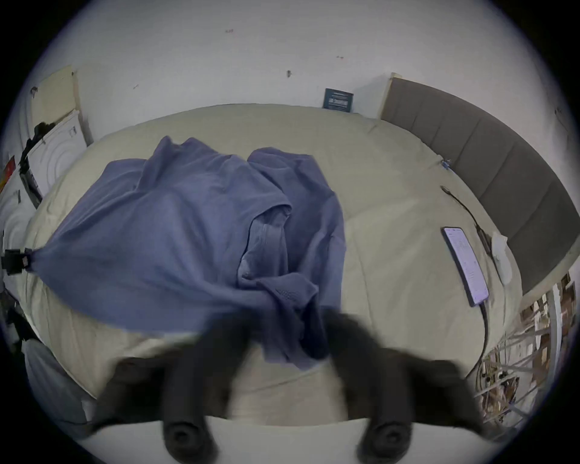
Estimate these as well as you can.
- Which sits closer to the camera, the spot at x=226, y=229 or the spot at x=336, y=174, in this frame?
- the spot at x=226, y=229
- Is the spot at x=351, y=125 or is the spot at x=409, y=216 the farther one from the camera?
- the spot at x=351, y=125
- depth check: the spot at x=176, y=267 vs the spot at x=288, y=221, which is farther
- the spot at x=288, y=221
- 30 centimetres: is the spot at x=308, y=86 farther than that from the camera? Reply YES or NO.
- YES
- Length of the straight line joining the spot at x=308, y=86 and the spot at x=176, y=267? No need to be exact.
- 106 centimetres
